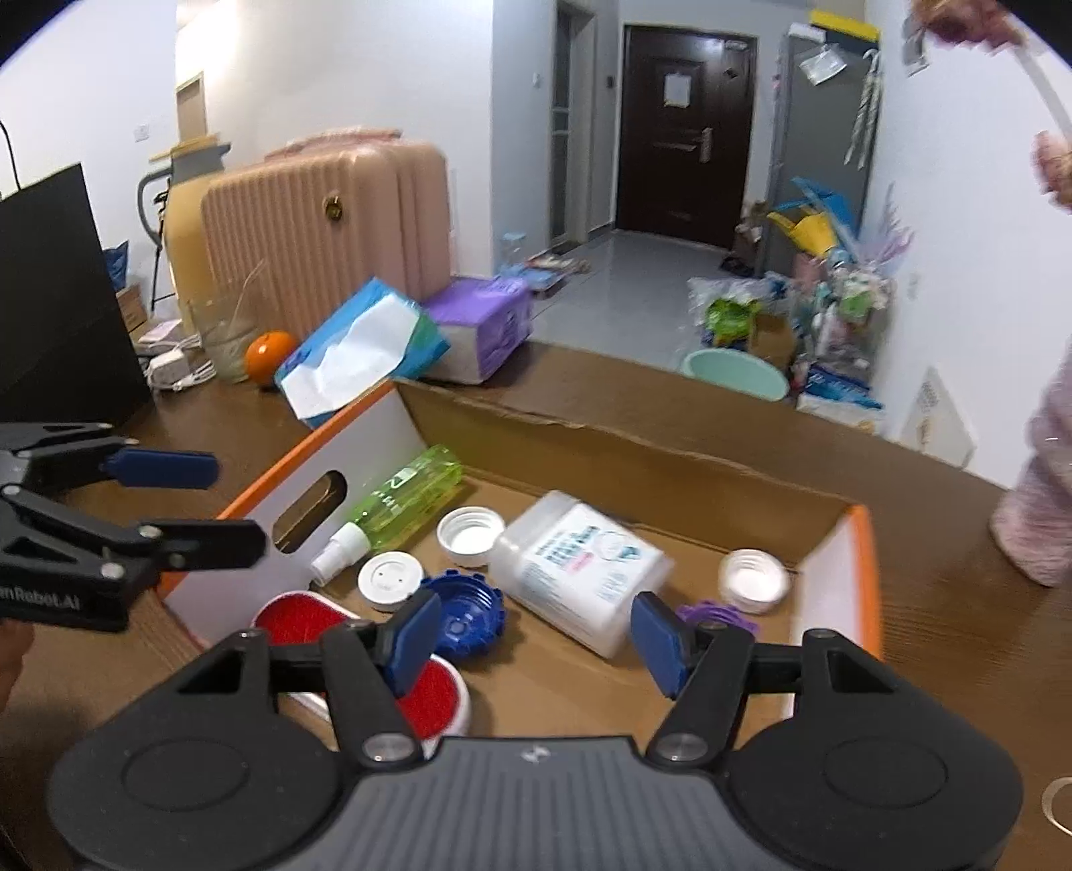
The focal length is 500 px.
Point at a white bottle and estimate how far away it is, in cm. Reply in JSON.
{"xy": [583, 570], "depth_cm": 24.9}
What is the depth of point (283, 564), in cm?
26.6
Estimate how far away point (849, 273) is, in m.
1.43
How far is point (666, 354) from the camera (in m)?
2.31
